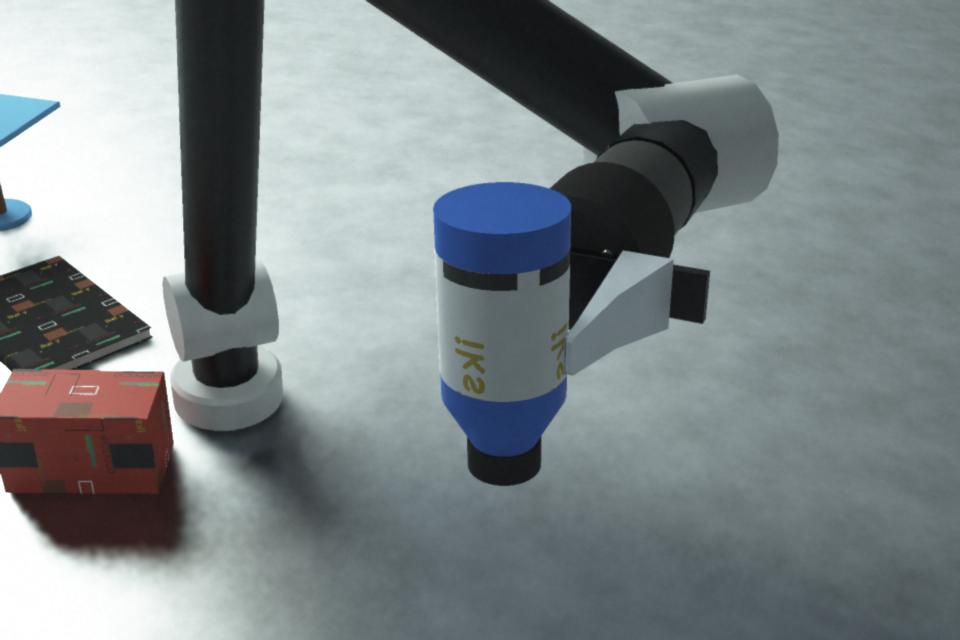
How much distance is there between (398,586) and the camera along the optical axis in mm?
780

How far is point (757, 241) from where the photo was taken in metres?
1.273

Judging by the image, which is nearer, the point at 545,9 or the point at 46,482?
the point at 545,9

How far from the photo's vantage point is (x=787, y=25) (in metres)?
2.031

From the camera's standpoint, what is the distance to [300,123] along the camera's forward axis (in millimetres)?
1499

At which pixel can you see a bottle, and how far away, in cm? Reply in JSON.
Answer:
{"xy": [502, 320], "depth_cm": 36.7}

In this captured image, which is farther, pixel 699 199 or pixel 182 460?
pixel 182 460

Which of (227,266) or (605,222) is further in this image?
(227,266)

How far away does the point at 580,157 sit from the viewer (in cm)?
145.3

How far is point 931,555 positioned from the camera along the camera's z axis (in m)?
0.838

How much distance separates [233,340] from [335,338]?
177 millimetres

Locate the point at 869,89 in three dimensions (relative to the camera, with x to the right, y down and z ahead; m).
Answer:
(0.652, -0.386, 1.751)

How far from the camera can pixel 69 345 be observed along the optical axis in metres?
0.993

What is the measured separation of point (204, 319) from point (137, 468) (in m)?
0.130

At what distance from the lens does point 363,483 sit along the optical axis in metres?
0.872

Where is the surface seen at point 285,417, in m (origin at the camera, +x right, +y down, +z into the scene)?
(-0.175, 0.088, 0.939)

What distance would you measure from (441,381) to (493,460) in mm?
38

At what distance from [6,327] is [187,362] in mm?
209
